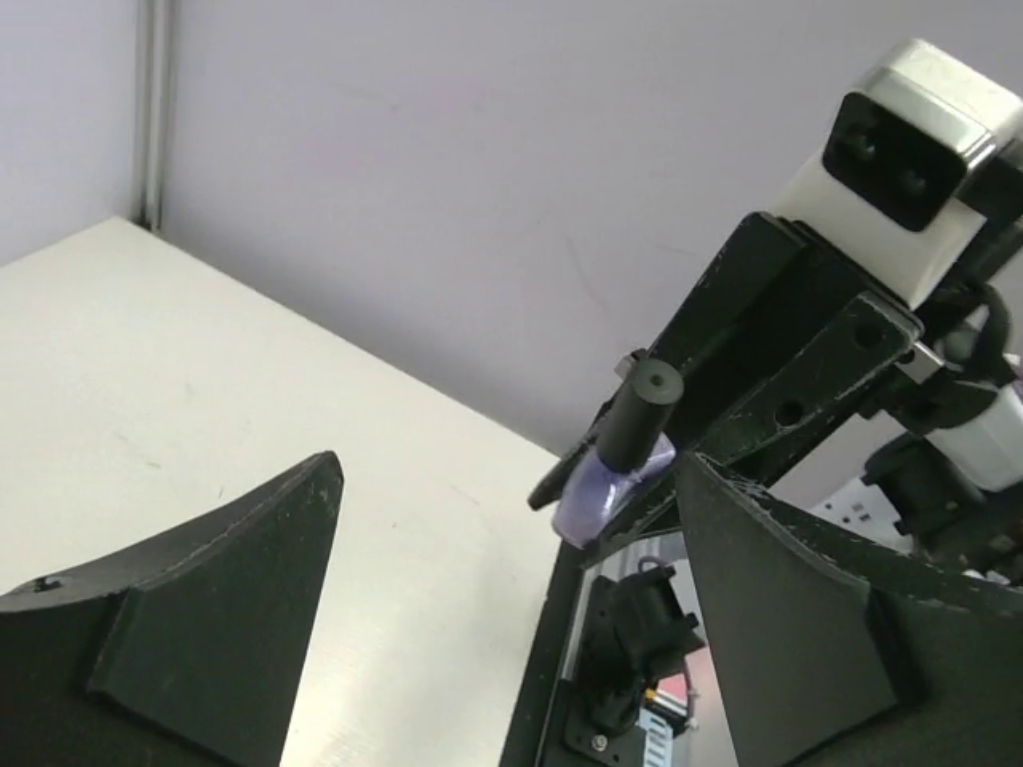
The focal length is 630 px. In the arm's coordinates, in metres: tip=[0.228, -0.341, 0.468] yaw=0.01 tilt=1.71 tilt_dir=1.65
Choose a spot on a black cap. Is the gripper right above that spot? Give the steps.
Black cap: at (644, 403)
Where the gripper would land: below the picture
Offset right in the picture ≈ 0.028 m
Offset up in the picture ≈ 0.015 m
Picture right, in the arm's axes = (cos(yaw), sin(yaw)) = (cos(0.01), sin(0.01)) = (1.000, 0.010)
Picture up, in the arm's axes = (-sin(yaw), cos(yaw)) = (-0.010, 1.000)
Move = offset right × picture right + offset up × picture up = 0.028 × (1.000, 0.010) + 0.015 × (-0.010, 1.000) = (0.028, 0.015) m
Target = tip + move = (0.228, -0.341) + (0.028, 0.015) = (0.256, -0.326) m
Distance to move = √(0.028² + 0.015²) = 0.032 m
Lined up (within 0.02 m)? 0.032 ≥ 0.02, so no
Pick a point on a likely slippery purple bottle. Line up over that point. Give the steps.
Likely slippery purple bottle: at (633, 451)
Where the gripper would land: below the picture
Offset right in the picture ≈ 0.037 m
Offset up in the picture ≈ 0.018 m
Picture right, in the arm's axes = (cos(yaw), sin(yaw)) = (cos(0.01), sin(0.01)) = (1.000, 0.010)
Picture up, in the arm's axes = (-sin(yaw), cos(yaw)) = (-0.010, 1.000)
Move = offset right × picture right + offset up × picture up = 0.037 × (1.000, 0.010) + 0.018 × (-0.010, 1.000) = (0.037, 0.018) m
Target = tip + move = (0.228, -0.341) + (0.037, 0.018) = (0.265, -0.323) m
Distance to move = √(0.037² + 0.018²) = 0.041 m
Already lined up (within 0.02 m)? 0.041 ≥ 0.02, so no
